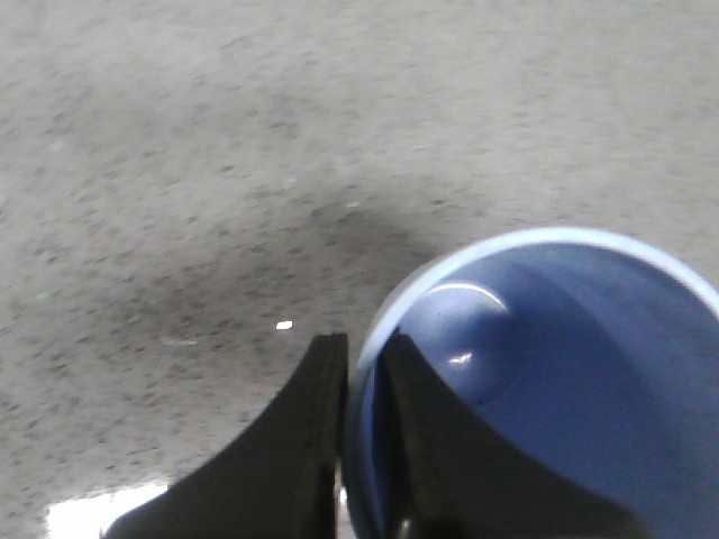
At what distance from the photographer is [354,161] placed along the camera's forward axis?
0.785 ft

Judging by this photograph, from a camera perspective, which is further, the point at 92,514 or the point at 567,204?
the point at 567,204

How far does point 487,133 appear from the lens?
0.256 meters

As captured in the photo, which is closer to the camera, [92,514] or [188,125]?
[92,514]

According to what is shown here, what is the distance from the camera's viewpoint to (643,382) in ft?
0.462

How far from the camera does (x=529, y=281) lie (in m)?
0.167

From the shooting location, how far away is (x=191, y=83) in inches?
8.96

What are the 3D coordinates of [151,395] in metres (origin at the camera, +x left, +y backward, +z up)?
(0.078, -0.208, -0.057)

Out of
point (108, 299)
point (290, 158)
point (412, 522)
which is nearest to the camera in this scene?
point (412, 522)

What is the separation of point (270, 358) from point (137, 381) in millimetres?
49

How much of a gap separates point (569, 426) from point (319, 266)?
0.112m

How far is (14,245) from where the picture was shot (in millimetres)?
204

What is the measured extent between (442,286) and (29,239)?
152mm

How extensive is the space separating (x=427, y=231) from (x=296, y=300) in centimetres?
6.5

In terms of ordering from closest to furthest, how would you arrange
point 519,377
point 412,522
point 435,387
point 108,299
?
point 412,522
point 435,387
point 519,377
point 108,299

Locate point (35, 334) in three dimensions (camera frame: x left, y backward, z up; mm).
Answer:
(118, -202, -33)

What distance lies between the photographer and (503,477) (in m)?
0.069

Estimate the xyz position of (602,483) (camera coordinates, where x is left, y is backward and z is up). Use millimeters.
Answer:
(-62, -143, -61)

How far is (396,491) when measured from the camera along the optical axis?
8.3 cm

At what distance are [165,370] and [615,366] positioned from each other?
0.510 ft

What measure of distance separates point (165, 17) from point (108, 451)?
0.563 ft

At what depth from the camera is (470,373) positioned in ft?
0.614

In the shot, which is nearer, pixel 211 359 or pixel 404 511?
pixel 404 511
